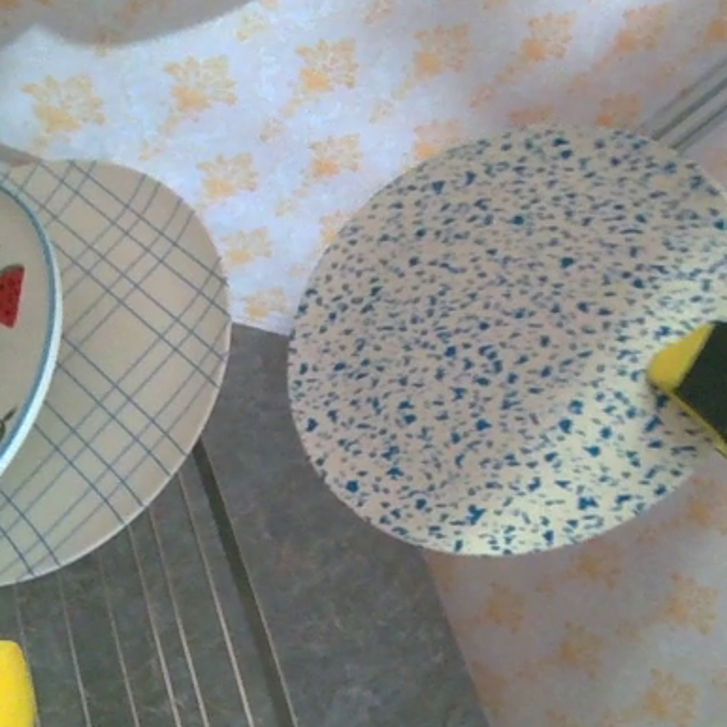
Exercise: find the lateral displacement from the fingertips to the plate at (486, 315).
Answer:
Best guess: 0.053 m right.
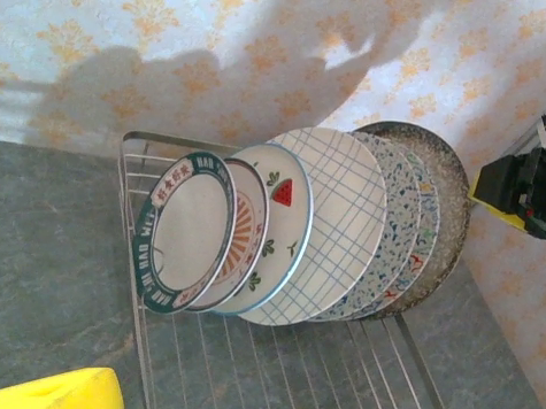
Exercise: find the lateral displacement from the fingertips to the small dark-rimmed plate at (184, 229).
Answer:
Best guess: 0.178 m left.
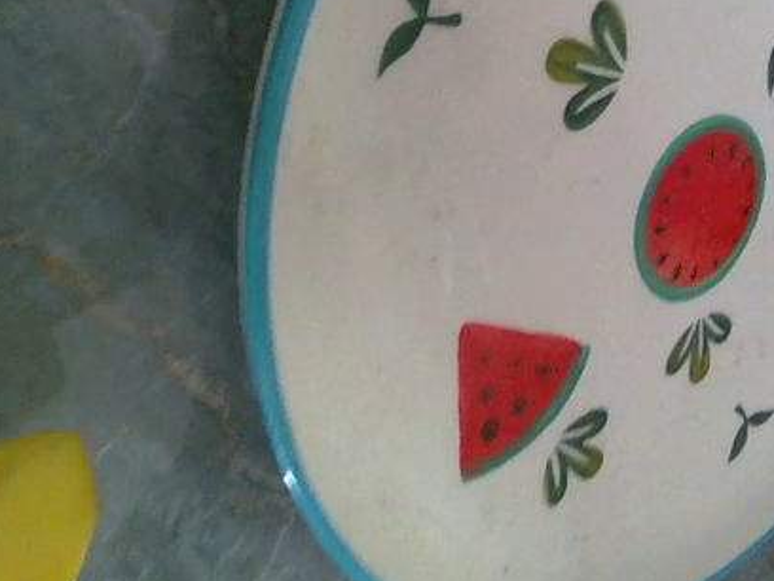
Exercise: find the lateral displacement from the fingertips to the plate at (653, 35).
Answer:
Best guess: 0.036 m right.
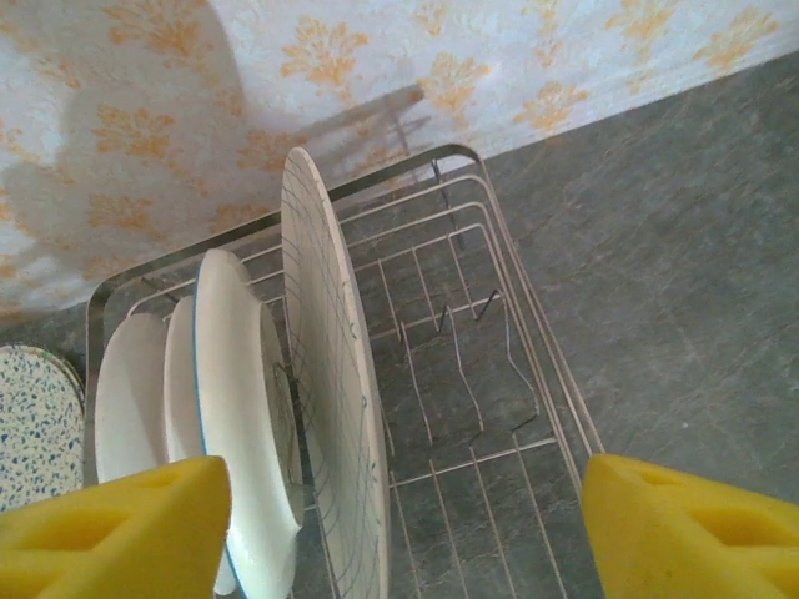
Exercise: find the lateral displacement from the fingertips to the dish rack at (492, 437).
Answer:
Best guess: 0.064 m right.
